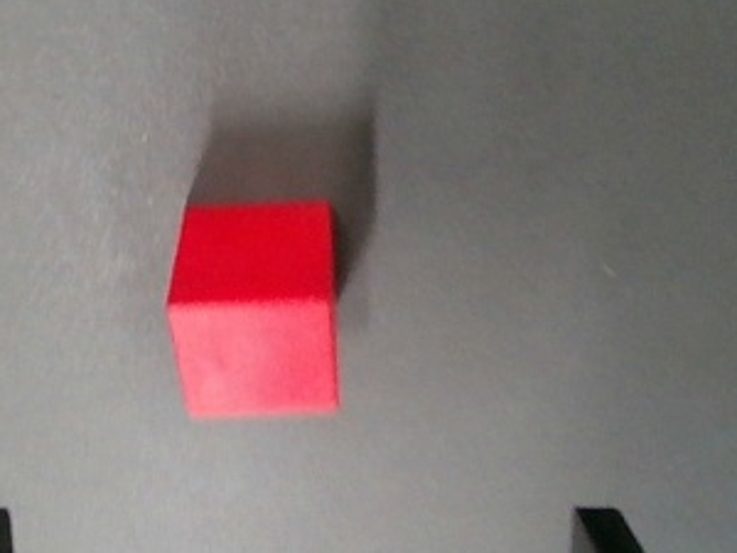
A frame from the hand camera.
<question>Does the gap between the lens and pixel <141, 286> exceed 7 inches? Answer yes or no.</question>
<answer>Yes.</answer>
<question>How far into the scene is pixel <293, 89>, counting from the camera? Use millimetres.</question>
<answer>About 205 millimetres.</answer>
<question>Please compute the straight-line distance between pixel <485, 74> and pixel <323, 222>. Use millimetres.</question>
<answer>About 49 millimetres.</answer>
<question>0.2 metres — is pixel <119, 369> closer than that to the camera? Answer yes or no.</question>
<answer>No.</answer>
